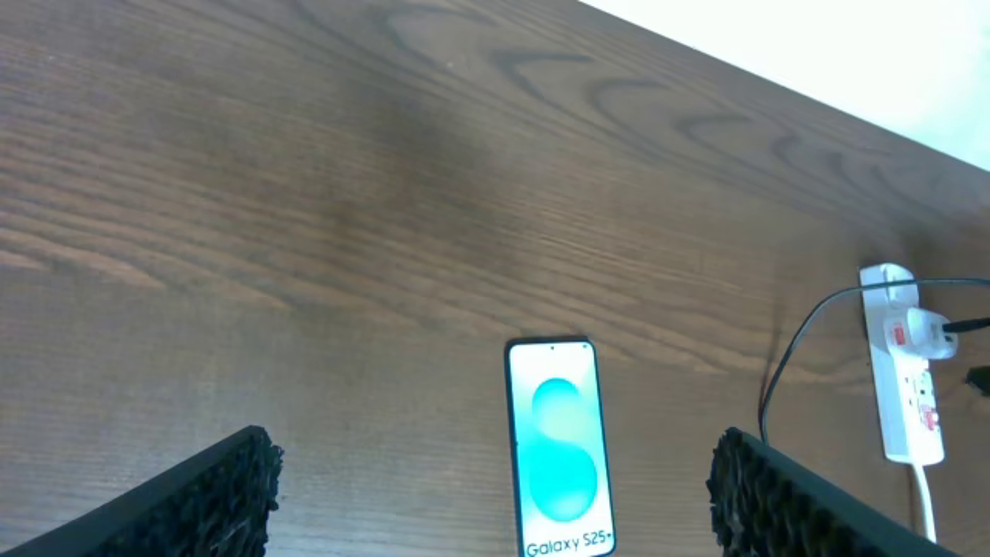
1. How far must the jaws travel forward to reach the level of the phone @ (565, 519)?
About 176 millimetres
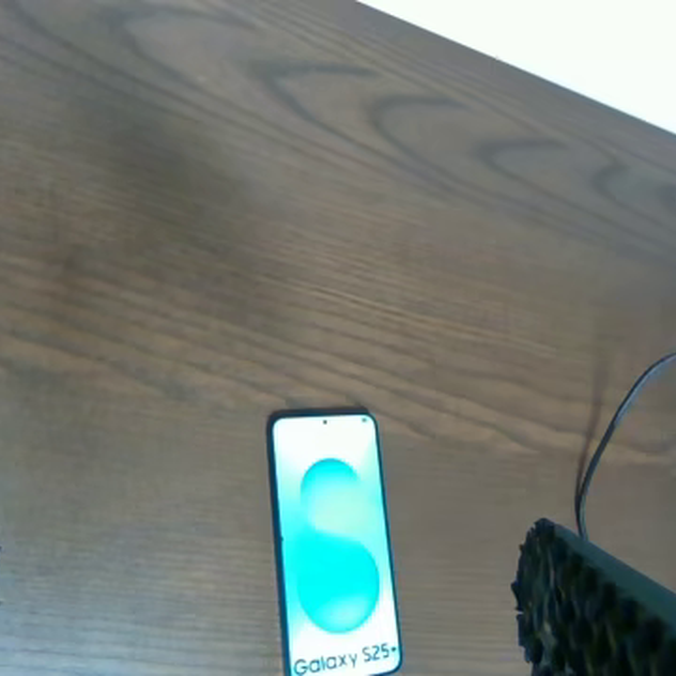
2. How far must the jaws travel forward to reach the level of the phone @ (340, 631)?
About 176 millimetres
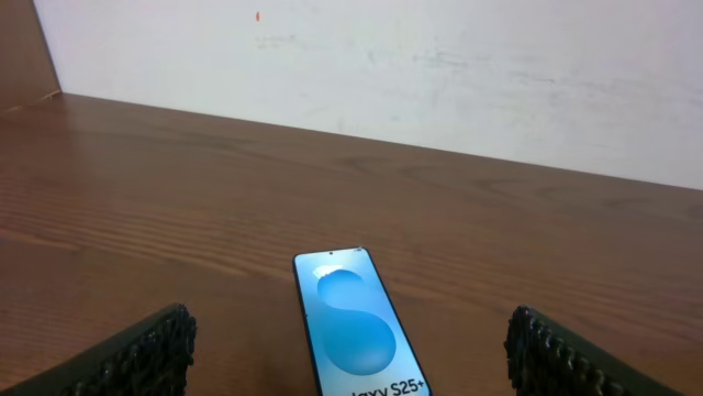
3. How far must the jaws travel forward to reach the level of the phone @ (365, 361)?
About 106 millimetres
